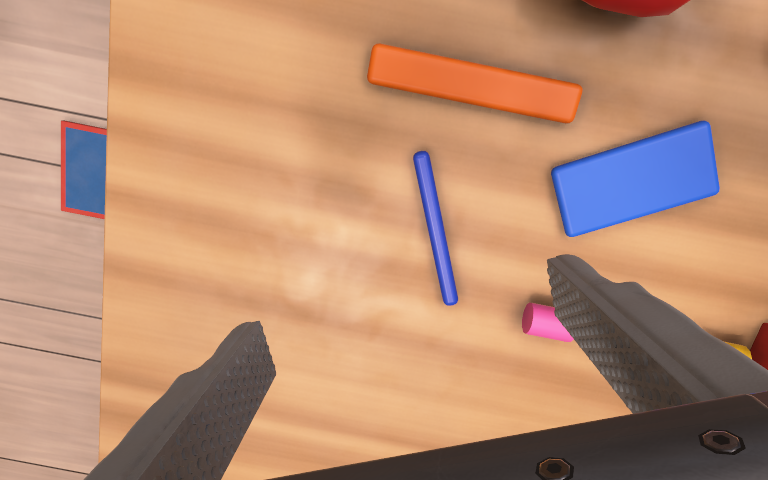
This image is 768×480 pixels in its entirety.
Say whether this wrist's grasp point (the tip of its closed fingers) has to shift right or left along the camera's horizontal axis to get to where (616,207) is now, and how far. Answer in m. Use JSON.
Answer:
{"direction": "right", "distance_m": 0.128}

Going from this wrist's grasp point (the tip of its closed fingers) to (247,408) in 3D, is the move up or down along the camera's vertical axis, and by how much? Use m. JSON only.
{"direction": "down", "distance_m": 0.026}

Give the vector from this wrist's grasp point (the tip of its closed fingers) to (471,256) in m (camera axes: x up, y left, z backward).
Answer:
(0.020, -0.047, -0.117)

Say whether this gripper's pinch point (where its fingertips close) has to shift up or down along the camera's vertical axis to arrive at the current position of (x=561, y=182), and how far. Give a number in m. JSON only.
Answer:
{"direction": "up", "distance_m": 0.064}

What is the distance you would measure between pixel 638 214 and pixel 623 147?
0.135ft

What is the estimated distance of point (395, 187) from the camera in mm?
289

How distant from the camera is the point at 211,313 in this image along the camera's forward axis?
0.318 m

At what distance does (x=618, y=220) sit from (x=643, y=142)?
0.046 meters

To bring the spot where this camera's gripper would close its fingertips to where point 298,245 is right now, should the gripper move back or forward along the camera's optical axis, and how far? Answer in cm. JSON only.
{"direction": "forward", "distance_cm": 11.9}

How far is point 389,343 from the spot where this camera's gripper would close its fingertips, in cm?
14.2

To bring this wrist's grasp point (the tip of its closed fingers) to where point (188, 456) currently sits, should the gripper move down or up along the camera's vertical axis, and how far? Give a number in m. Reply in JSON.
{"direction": "down", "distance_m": 0.024}

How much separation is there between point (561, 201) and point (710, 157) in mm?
84

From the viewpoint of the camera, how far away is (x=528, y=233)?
0.294 m

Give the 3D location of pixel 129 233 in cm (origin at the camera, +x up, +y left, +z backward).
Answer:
(0.4, 16.3, -30.4)

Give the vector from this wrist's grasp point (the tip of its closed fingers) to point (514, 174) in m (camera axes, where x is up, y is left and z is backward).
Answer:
(0.069, -0.070, -0.101)

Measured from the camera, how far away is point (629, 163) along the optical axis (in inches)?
10.70

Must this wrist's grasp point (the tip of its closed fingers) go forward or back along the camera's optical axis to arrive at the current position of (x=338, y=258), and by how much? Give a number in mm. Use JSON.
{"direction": "forward", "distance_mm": 121}

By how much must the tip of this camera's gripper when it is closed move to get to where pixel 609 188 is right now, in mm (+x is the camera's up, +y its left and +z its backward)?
(60, -123, -93)

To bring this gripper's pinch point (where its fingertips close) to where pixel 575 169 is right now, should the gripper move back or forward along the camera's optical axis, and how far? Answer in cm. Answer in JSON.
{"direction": "forward", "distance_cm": 9.1}

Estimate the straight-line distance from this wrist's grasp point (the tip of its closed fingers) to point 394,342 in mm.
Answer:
141
